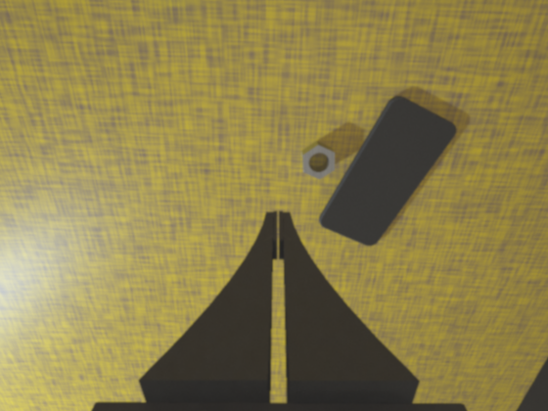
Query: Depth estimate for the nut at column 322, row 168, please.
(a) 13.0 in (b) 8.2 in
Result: (a)
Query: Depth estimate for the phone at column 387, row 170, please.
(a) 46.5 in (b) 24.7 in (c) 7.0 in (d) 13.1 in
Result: (d)
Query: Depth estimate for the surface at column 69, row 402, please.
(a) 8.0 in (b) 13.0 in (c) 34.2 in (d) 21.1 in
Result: (d)
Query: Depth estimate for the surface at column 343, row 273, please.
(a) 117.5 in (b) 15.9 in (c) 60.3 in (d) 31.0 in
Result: (b)
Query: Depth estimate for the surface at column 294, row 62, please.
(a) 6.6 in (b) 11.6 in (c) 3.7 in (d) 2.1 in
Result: (b)
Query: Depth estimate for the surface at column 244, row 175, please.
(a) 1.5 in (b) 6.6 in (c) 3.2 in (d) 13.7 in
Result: (d)
